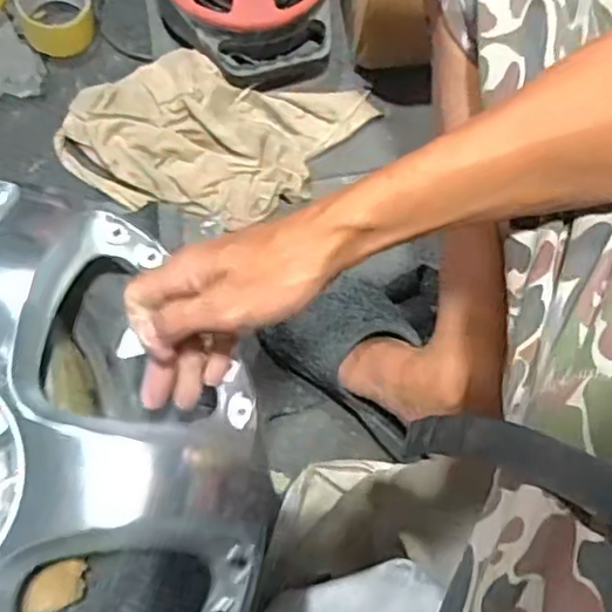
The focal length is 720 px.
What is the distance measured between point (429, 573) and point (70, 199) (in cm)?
51.2

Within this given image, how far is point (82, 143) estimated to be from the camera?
2.525 ft

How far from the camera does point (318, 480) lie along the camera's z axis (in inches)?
26.98

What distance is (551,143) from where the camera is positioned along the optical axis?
0.362 meters

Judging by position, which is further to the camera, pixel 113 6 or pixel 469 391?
pixel 113 6

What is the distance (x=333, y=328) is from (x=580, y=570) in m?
0.383

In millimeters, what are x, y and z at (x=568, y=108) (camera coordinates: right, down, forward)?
(128, -97, 356)

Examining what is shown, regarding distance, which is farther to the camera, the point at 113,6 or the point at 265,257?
the point at 113,6

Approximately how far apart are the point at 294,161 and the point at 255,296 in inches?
16.22

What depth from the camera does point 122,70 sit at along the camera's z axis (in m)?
0.821

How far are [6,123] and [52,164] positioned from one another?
8.7 cm

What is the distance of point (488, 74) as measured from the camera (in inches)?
17.75

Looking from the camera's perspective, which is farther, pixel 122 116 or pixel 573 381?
pixel 122 116

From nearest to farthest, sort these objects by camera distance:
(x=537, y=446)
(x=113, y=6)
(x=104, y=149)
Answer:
(x=537, y=446) < (x=104, y=149) < (x=113, y=6)

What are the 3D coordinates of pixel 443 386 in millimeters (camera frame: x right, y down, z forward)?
(112, 65, 593)

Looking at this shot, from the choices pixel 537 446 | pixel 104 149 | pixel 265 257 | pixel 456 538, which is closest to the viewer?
pixel 537 446

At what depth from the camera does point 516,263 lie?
43.0 cm

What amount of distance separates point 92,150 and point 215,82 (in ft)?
0.502

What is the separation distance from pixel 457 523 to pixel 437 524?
0.016 meters

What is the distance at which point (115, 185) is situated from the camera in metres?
0.767

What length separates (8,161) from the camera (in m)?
0.786

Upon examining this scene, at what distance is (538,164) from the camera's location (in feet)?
1.212

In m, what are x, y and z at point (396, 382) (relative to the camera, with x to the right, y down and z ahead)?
(0.078, 0.066, 0.624)
